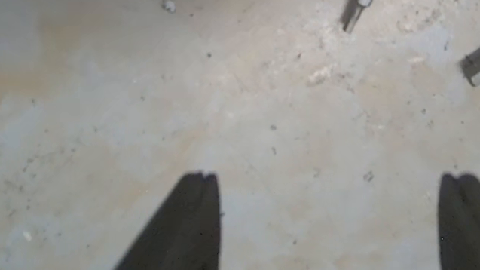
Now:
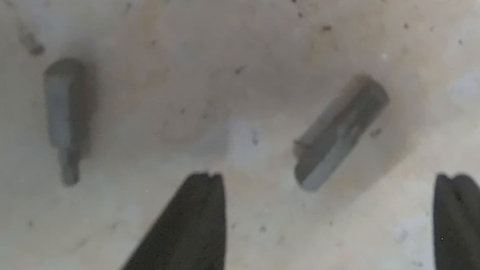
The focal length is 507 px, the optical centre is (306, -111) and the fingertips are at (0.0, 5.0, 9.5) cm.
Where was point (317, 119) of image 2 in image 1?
out of view
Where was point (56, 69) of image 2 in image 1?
out of view
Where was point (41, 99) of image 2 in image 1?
out of view
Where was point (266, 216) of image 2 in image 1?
[429, 101]
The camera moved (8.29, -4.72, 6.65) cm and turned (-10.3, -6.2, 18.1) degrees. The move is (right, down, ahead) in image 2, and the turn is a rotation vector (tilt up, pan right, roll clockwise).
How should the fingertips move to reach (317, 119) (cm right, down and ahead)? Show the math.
In image 1: out of view, so can't triangulate
Estimated depth ≈ 10.0 cm
Right of the camera ≈ 0.2 cm
Down from the camera ≈ 4.2 cm
Offset = (right, down, depth) - fingertips = (0.2, 4.2, 10.0) - (0.0, 5.0, 9.5) = (0.2, -0.8, 0.5) cm
Is that point where the fingertips would close? maybe
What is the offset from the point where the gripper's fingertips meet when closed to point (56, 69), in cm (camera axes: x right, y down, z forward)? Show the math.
In image 1: out of view, so can't triangulate
Estimated depth ≈ 9.0 cm
Right of the camera ≈ -4.4 cm
Down from the camera ≈ 3.0 cm
Offset = (right, down, depth) - fingertips = (-4.4, 3.0, 9.0) - (0.0, 5.0, 9.5) = (-4.4, -2.0, -0.5) cm
Is that point where the fingertips would close? no
